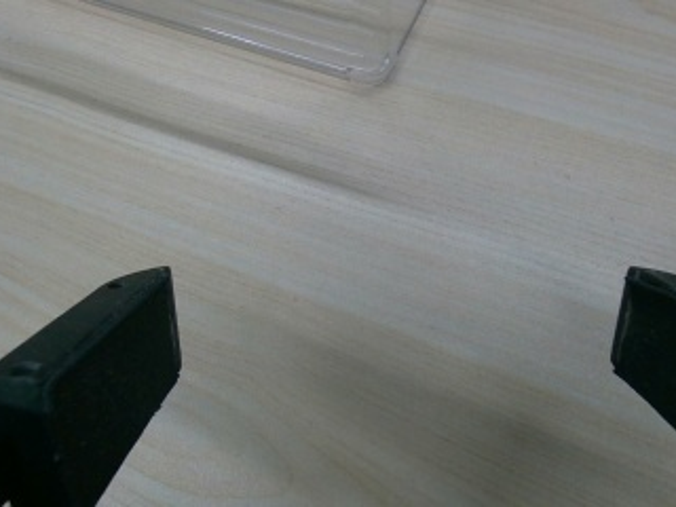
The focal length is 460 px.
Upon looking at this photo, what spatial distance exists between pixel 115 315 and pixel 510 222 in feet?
0.361

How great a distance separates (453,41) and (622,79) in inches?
2.25

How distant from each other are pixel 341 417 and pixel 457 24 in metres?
0.138

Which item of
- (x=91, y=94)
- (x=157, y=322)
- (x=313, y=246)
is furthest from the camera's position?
(x=91, y=94)

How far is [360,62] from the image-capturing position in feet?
0.530

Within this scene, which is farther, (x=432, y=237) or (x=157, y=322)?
(x=432, y=237)

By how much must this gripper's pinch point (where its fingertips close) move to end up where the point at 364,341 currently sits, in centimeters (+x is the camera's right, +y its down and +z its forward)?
(-0.5, 1.7, 1.9)

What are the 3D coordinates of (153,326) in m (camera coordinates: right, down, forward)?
(-0.032, 0.013, 0.081)

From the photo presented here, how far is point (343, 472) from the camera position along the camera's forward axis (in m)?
0.121

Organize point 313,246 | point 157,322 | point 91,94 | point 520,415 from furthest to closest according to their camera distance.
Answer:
1. point 91,94
2. point 313,246
3. point 520,415
4. point 157,322

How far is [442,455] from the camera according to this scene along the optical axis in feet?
0.391

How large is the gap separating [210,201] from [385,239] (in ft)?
0.194

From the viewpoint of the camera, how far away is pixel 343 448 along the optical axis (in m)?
0.123

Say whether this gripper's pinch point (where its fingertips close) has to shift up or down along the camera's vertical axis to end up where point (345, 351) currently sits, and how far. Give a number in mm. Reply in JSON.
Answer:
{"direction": "down", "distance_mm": 20}

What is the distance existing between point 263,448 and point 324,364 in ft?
0.092

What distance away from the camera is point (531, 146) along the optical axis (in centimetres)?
14.4

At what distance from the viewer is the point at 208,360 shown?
13.6cm

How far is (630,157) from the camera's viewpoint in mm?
138

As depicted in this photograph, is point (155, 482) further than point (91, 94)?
No

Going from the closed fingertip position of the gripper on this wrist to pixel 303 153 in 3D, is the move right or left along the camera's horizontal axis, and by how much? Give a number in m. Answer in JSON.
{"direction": "left", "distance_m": 0.024}

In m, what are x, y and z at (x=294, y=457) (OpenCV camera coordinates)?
(-0.012, 0.055, 0.124)

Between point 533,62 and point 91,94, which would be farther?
point 91,94

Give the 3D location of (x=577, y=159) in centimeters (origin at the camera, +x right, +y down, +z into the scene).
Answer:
(7.5, -2.9, 14.0)

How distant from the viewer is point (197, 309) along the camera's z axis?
5.56 inches

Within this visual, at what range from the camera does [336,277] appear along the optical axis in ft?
0.454

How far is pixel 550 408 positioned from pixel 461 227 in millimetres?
56

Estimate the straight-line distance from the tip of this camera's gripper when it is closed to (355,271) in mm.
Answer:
27
